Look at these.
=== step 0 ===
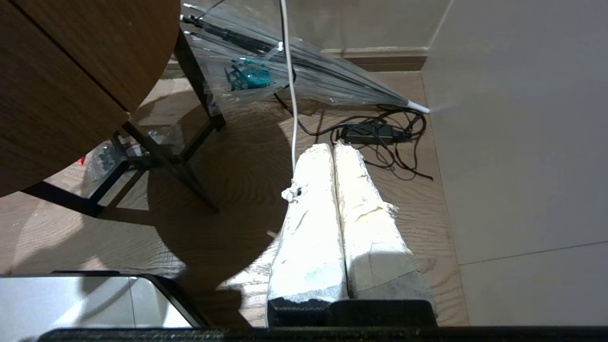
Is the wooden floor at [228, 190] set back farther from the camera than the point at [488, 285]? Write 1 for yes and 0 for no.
1

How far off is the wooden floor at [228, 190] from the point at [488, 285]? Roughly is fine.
0.56 meters

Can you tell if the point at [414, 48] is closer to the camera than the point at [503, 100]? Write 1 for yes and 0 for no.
0

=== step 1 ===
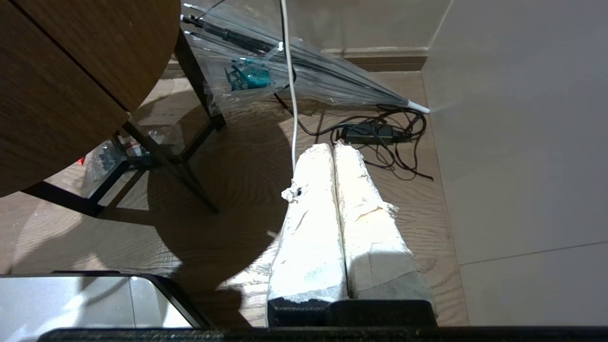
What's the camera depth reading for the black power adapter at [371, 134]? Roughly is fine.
0.75 meters

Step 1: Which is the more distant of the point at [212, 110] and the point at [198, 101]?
The point at [198, 101]

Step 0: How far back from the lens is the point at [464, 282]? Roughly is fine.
0.64 meters

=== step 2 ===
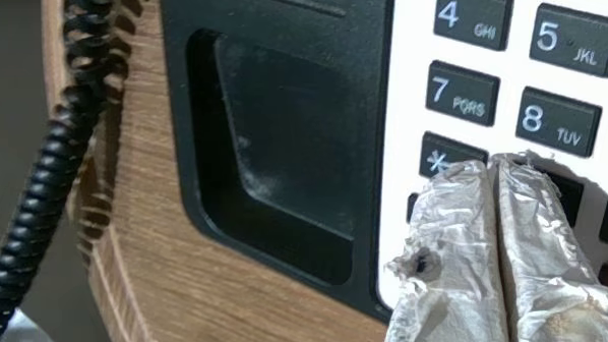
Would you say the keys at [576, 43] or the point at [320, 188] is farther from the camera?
The point at [320, 188]

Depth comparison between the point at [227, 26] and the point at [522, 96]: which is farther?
The point at [227, 26]

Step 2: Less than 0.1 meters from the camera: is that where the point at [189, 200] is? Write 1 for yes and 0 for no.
0

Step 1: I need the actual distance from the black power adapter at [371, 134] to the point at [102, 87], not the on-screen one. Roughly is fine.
0.60 meters

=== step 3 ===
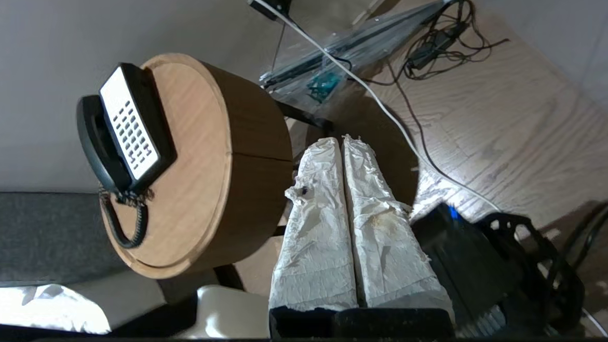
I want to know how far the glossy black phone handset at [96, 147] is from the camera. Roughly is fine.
0.59 meters

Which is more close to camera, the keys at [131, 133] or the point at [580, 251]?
The keys at [131, 133]

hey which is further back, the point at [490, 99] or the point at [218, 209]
The point at [490, 99]

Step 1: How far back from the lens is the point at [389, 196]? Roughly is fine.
0.72 meters

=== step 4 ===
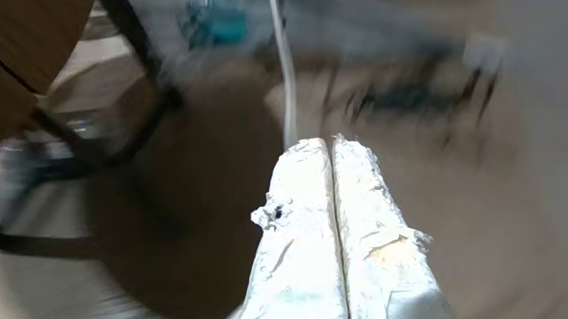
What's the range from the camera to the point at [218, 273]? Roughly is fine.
0.70 meters

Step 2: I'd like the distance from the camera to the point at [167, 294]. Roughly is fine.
0.27 meters

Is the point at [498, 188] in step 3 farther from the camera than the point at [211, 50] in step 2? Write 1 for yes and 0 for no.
1

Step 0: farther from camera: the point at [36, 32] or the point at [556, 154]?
The point at [556, 154]

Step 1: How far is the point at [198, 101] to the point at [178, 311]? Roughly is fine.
0.56 meters

